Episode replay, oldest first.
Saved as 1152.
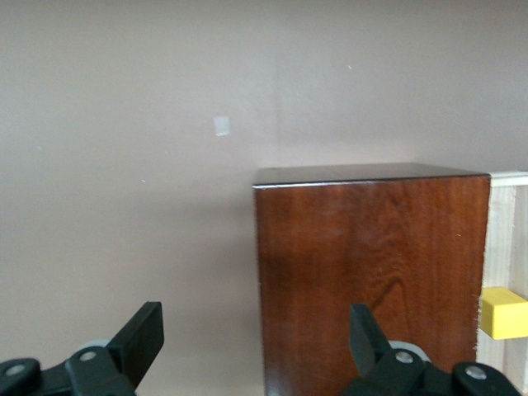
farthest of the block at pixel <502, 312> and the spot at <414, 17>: the spot at <414, 17>
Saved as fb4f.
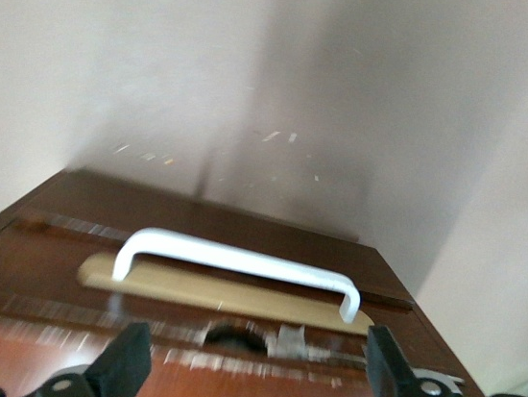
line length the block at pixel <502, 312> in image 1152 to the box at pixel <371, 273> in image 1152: 20.3 cm
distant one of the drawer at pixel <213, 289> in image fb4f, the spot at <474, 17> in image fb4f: the spot at <474, 17> in image fb4f
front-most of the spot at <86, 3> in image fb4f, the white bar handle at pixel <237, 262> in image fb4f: the white bar handle at pixel <237, 262> in image fb4f
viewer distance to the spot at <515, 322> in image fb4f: 48.9 cm
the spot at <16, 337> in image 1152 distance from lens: 60.6 cm
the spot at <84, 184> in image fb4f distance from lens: 33.6 cm
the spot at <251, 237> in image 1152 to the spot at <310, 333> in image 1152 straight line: 23.0 cm
